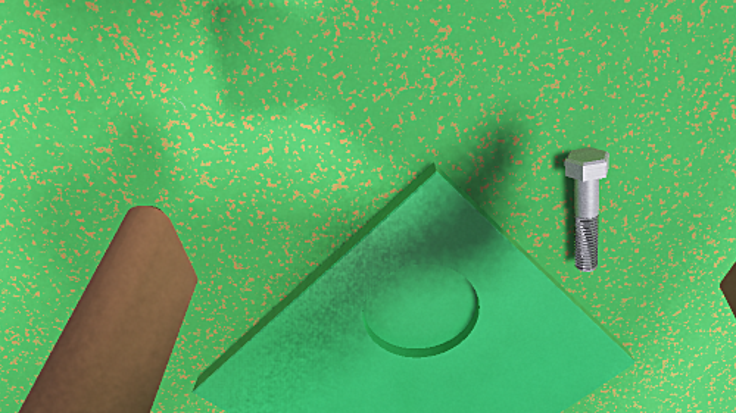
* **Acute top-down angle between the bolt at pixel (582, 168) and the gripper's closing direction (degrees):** 80
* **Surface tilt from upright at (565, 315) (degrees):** 90
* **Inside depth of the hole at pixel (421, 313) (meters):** 0.005
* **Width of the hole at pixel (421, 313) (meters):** 0.043
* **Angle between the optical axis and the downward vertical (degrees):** 27
